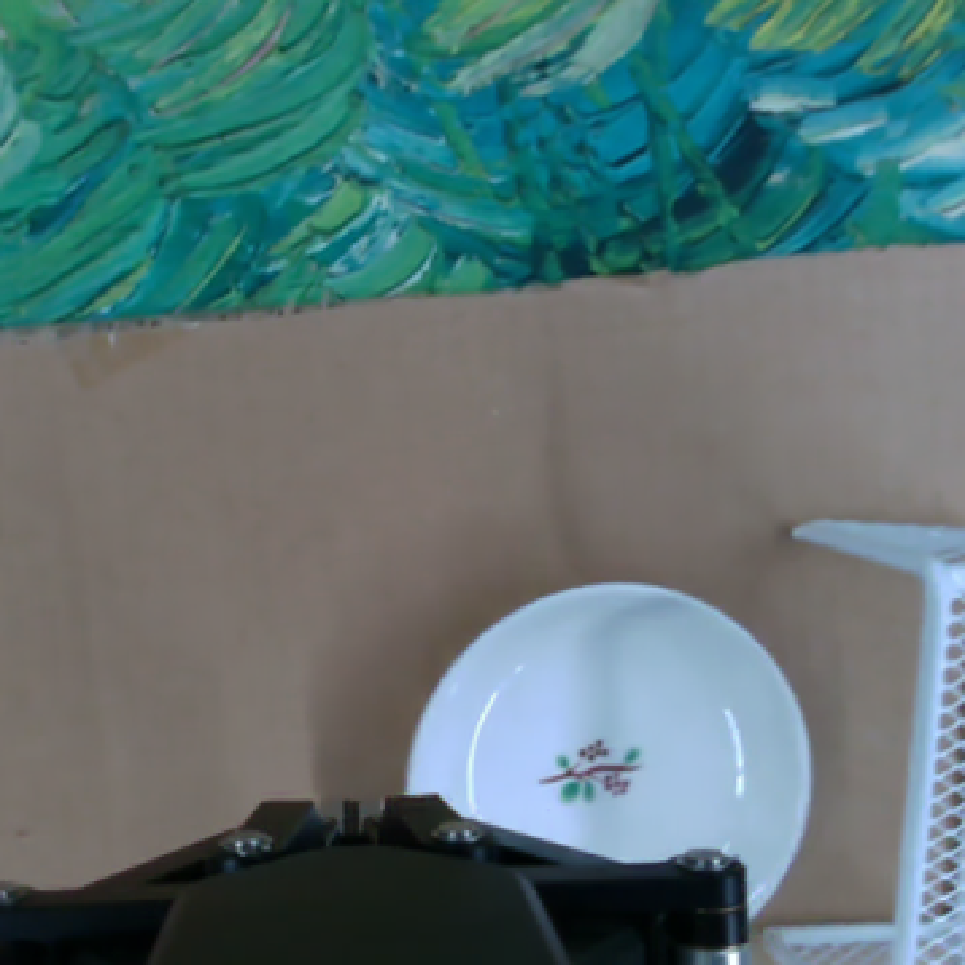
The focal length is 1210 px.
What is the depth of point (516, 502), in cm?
31.0
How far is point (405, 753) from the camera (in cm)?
31.3
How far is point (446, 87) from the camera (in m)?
0.301
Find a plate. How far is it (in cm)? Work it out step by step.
Position in the image: (613, 734)
Opposite edges: (453, 664), (811, 784)
Span in pixels = sqrt((811 - 453)^2 + (784 - 664)^2) = 378 px
True span ≈ 9.6 cm
Depth = focal length * true span / span in pixels = 1210 * 9.6 / 378 = 30.7 cm
